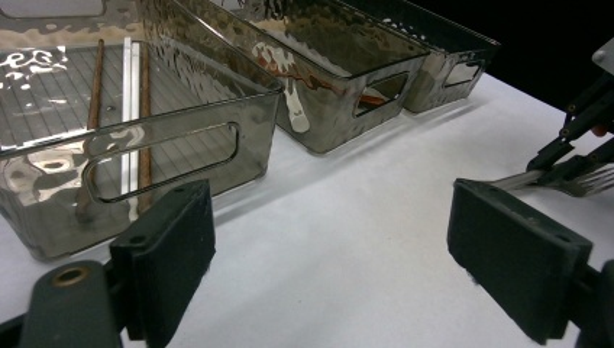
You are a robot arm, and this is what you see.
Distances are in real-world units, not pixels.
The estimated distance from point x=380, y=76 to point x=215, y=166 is 16cm.
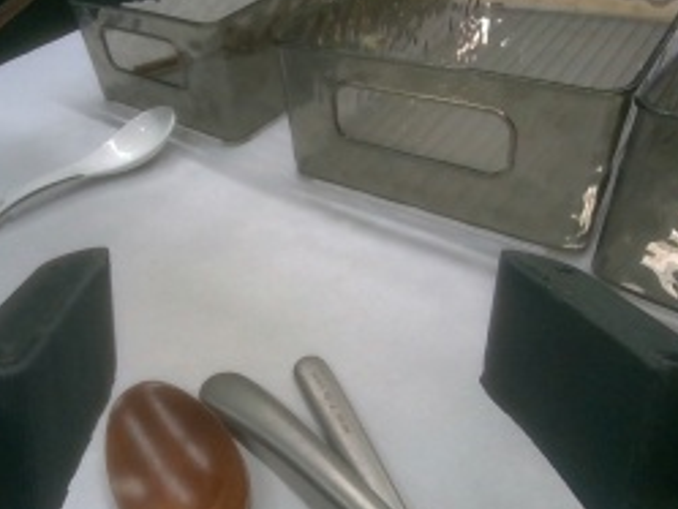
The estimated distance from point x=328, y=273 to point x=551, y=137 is 10cm.
